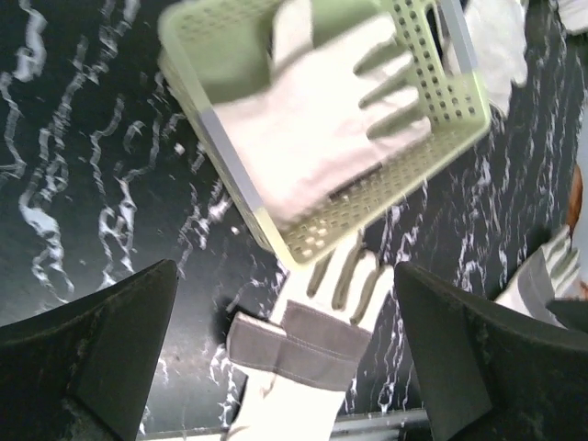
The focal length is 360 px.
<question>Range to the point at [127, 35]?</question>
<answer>29.3 cm.</answer>
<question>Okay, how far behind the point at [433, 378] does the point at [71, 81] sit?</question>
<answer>16.6 cm.</answer>
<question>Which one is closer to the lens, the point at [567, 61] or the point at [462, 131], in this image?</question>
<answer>The point at [462, 131].</answer>
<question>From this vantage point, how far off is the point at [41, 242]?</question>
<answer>27.5 cm.</answer>
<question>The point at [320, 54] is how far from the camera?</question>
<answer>33.4 cm.</answer>
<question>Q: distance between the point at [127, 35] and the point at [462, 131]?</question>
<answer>34.8 cm.</answer>
